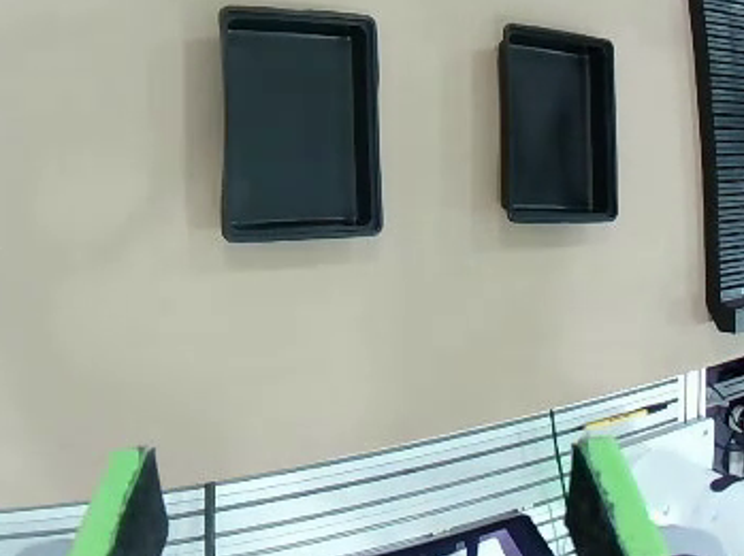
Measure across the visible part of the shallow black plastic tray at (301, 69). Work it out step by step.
Actual span ≈ 12.7 cm
Edges: (228, 125), (377, 124)
Apparent span = √((377 - 228)² + (125 - 124)²) = 149 px
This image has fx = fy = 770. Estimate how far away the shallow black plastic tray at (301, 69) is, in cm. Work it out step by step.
Depth = focal length × actual span / apparent span = 770 × 12.7 / 149 = 65.6 cm
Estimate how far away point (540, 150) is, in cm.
75.6
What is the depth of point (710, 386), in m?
1.97
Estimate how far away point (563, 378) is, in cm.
77.3
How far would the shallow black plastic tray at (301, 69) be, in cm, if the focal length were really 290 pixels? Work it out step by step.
Depth = focal length × actual span / apparent span = 290 × 12.7 / 149 = 24.7 cm
